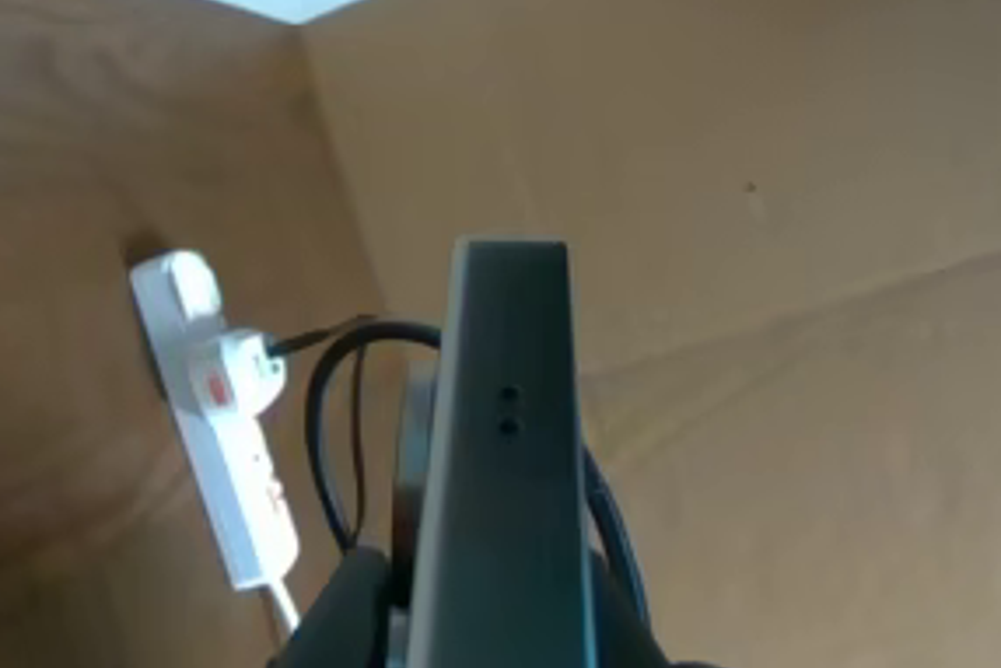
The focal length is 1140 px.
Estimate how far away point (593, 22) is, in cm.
104.1
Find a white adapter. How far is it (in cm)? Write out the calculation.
Pixel: (215, 365)
Opposite edges: (180, 253), (288, 567)
Size in the image = √((288 - 180)² + (567 - 253)²) = 332 px
Real size ≈ 20.6 cm
Distance = focal length · real size / size in the image = 1140 · 20.6 / 332 = 70.7 cm
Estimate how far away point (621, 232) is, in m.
1.04
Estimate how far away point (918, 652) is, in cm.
98.3
